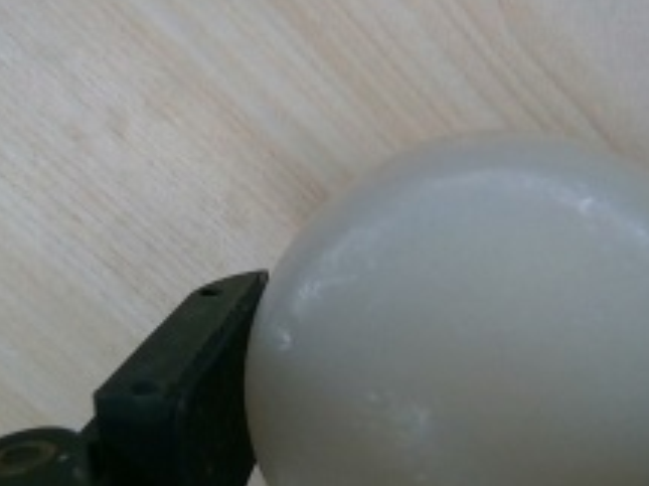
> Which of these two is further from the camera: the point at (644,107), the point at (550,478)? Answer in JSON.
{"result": "point at (644,107)"}
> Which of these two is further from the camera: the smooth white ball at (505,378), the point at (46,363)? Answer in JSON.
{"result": "point at (46,363)"}
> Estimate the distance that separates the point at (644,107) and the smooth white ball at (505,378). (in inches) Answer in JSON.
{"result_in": 3.2}
